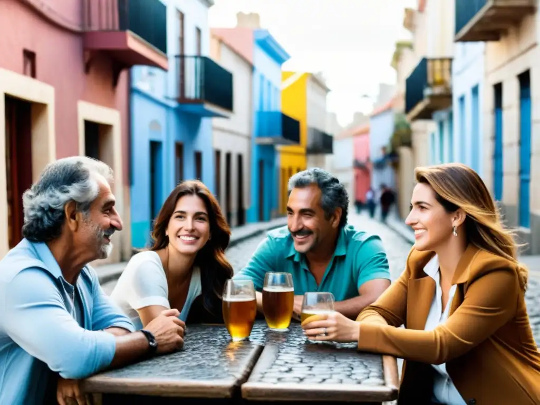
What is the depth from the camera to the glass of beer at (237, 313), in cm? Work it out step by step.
Edges: (239, 279), (239, 341)
Physical span parallel to the image plane: about 23.5 cm
Span in pixels = 341 - 279 = 62 px
Focal length: about 840 px
Distance from the camera = focal length * physical span / span in pixels = 840 * 23.5 / 62 = 318.4 cm
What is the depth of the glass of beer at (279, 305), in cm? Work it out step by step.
Edges: (277, 272), (277, 330)
Physical span parallel to the image plane: about 23.6 cm
Span in pixels = 330 - 272 = 58 px
Distance from the camera = focal length * physical span / span in pixels = 840 * 23.6 / 58 = 341.8 cm
